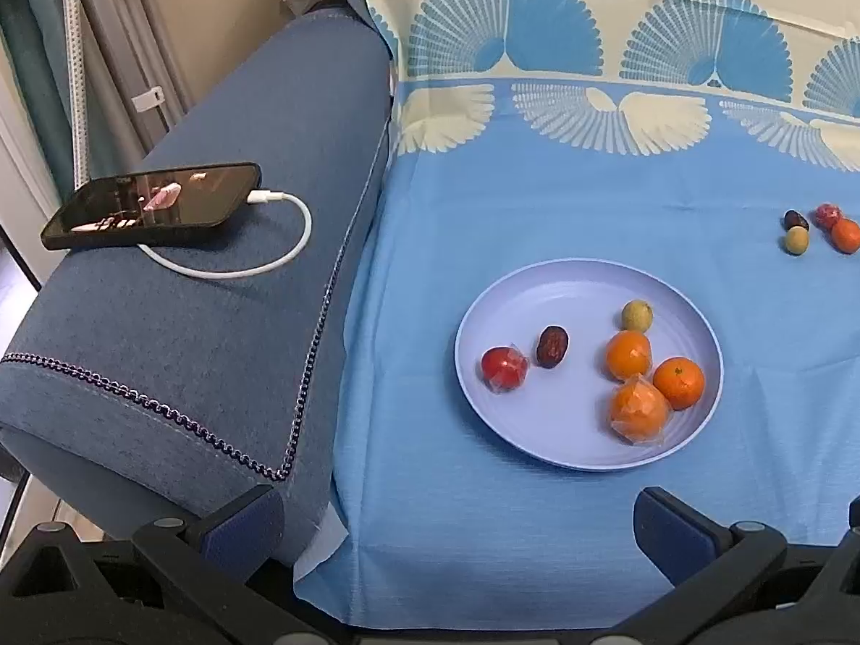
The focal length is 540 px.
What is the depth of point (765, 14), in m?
0.567
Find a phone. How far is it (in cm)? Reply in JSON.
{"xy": [158, 208], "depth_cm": 30.2}
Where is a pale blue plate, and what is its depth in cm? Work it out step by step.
Pixel: (557, 418)
Edge pixels: (460, 324), (716, 404)
Size in the image = sqrt((716 - 460)^2 + (404 - 324)^2) = 268 px
Actual size: about 20.1 cm
Depth = focal length * actual size / size in the image = 540 * 20.1 / 268 = 40.5 cm
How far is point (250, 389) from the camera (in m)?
0.297
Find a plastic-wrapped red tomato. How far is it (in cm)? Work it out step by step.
Pixel: (504, 365)
Edge pixels: (481, 369), (527, 369)
Size in the image = 527 - 481 = 46 px
Actual size: about 3.3 cm
Depth = focal length * actual size / size in the image = 540 * 3.3 / 46 = 38.7 cm
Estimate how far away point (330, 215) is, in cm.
44.0
